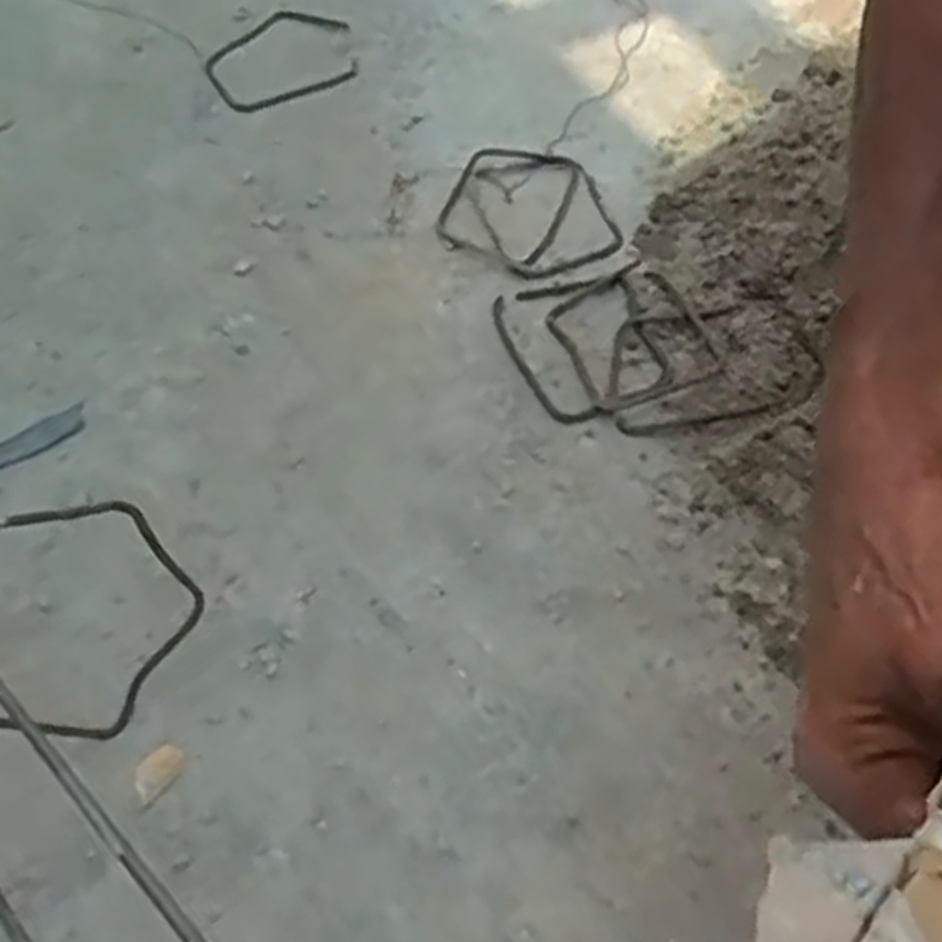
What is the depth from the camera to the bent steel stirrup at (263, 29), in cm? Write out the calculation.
Edges: (206, 76), (350, 29)
True size across the view ~ 11.3 cm
Size in pixels = sqrt((350 - 206)**2 + (76 - 29)**2) = 151 px
Focal length ~ 1190 px
Distance = focal length * true size / size in pixels = 1190 * 11.3 / 151 = 89.1 cm
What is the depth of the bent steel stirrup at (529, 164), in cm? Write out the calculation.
Edges: (434, 226), (619, 226)
True size across the view ~ 11.7 cm
Size in pixels = 619 - 434 = 185 px
Distance = focal length * true size / size in pixels = 1190 * 11.7 / 185 = 75.3 cm
